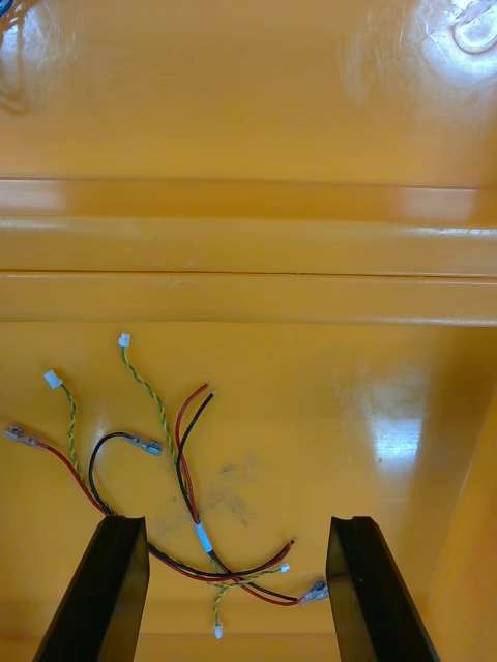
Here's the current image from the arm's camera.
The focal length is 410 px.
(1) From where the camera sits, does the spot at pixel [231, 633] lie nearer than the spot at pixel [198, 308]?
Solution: No
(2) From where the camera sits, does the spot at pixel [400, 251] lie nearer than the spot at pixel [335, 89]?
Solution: Yes
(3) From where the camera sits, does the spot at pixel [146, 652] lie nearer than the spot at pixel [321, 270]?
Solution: No
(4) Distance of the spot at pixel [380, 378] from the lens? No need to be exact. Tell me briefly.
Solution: It's about 0.20 m away.
